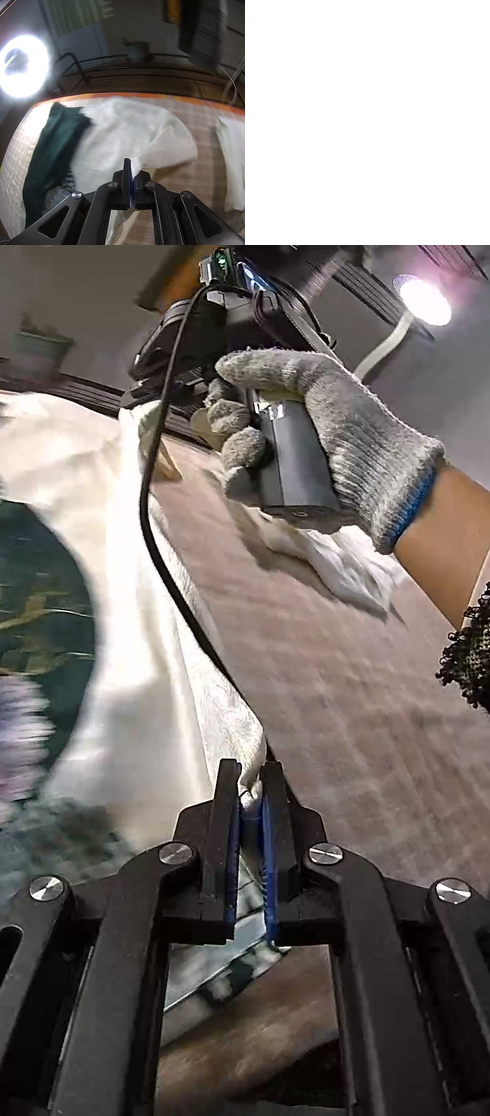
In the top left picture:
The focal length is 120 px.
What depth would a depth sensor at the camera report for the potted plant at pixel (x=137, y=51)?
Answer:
approximately 21.9 inches
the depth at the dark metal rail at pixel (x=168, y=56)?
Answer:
approximately 24.9 inches
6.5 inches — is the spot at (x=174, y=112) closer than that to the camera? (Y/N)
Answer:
N
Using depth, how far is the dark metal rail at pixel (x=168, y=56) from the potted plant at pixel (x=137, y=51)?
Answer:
approximately 9.4 inches
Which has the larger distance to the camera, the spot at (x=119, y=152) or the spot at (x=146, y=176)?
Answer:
the spot at (x=119, y=152)
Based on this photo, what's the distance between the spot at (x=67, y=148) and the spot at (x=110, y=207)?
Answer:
approximately 8.6 inches
